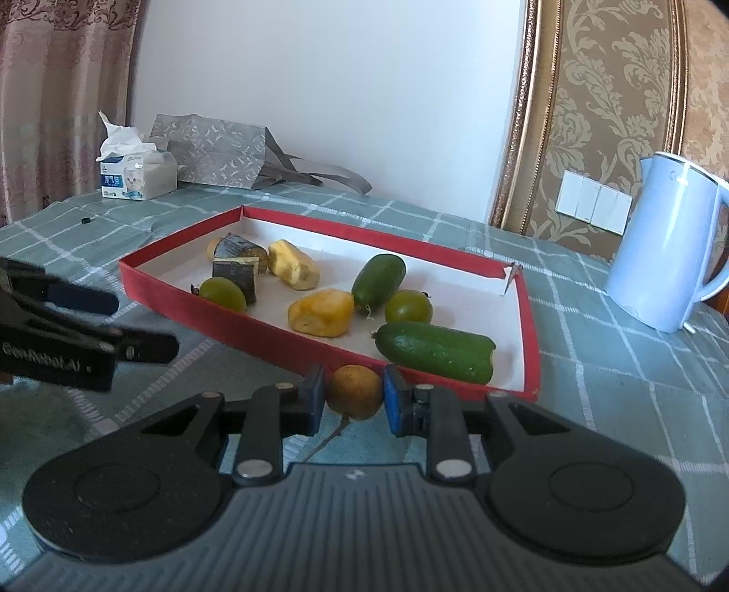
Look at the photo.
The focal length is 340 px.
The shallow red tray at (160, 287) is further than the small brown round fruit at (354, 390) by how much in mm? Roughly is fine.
90 millimetres
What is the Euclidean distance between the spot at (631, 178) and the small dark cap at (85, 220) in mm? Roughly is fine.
994 millimetres
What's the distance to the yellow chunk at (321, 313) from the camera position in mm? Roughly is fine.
228 millimetres
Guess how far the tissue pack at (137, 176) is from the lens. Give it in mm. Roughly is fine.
459 millimetres
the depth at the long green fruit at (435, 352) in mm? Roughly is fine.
198 millimetres
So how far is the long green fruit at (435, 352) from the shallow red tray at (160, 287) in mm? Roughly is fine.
192 millimetres
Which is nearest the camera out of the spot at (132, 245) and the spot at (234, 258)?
the spot at (234, 258)
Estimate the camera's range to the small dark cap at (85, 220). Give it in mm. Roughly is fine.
380 millimetres
